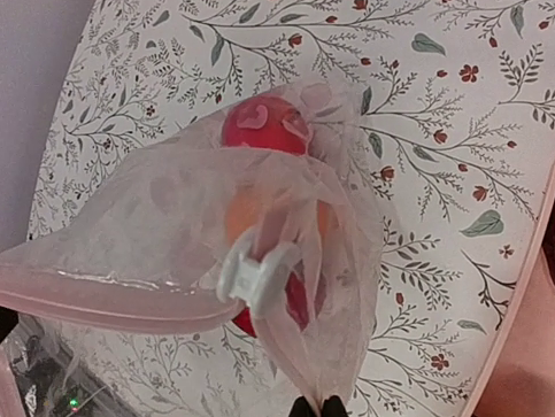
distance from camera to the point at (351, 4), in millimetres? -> The point at (351, 4) sits about 338 millimetres away.
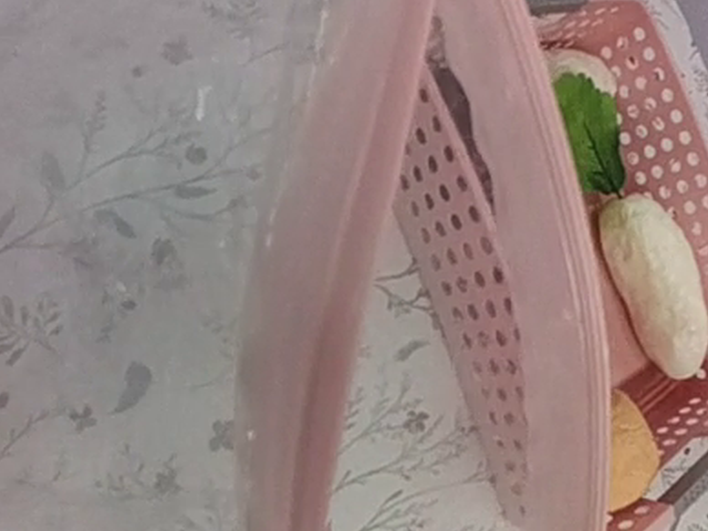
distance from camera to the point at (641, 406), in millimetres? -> The point at (641, 406) sits about 394 millimetres away.
